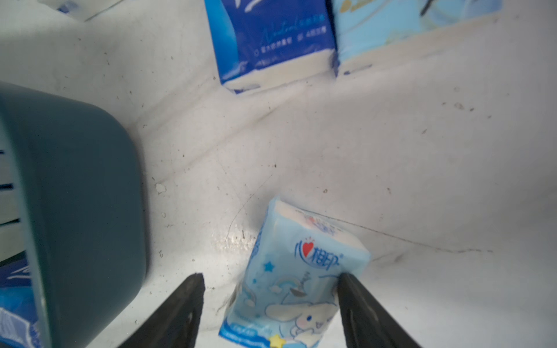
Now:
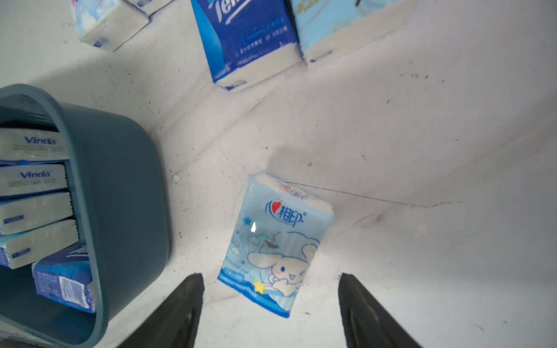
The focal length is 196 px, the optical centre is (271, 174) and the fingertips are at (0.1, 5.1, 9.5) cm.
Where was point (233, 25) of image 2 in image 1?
[254, 14]
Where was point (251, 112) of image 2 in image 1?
[260, 121]
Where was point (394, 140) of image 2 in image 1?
[425, 176]
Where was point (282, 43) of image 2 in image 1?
[316, 48]
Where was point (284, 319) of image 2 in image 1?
out of view
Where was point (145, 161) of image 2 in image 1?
[121, 166]
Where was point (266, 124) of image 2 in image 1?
[277, 138]
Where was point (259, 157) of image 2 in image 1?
[266, 176]
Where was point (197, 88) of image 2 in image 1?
[193, 83]
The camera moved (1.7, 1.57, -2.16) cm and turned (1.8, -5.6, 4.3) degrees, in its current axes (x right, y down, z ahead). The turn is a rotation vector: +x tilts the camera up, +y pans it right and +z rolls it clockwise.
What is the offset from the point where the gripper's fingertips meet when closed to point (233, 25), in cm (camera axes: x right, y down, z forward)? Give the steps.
Match in image 1: (254, 14)
Lens distortion: small
Without the rotation = (254, 14) rotated by (-1.8, 5.6, -4.3) degrees = (262, 26)
Parallax in x = 262 - 233 = 29 px
Pixels from centre = 262 - 271 = -9 px
Depth = (focal length * move right - pixels from centre * move ahead) / parallax = (196 * 1.7 - (-9) * (-2.16)) / 29 = (333.2 - 19.44) / 29 = 313.76 / 29 = 10.8 cm
Right of the camera ~ -2.1 cm
Down from the camera ~ -7.7 cm
Offset = (right, down, depth) - fingertips = (-2.1, -7.7, 10.8) - (0.1, 5.1, 9.5) = (-2.2, -12.8, 1.3) cm
Between the fingers? no
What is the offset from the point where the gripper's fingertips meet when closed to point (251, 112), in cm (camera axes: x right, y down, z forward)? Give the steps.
Match in image 1: (260, 121)
Lens distortion: small
Without the rotation = (260, 121) rotated by (-1.8, 5.6, -4.3) degrees = (275, 128)
Parallax in x = 275 - 251 = 24 px
Pixels from centre = 275 - 271 = 4 px
Depth = (focal length * move right - pixels from centre * move ahead) / parallax = (196 * 1.7 - 4 * (-2.16)) / 24 = (333.2 - (-8.64)) / 24 = 341.84 / 24 = 14.2 cm
Right of the camera ~ -1.5 cm
Down from the camera ~ -4.2 cm
Offset = (right, down, depth) - fingertips = (-1.5, -4.2, 14.2) - (0.1, 5.1, 9.5) = (-1.6, -9.3, 4.7) cm
Between the fingers? no
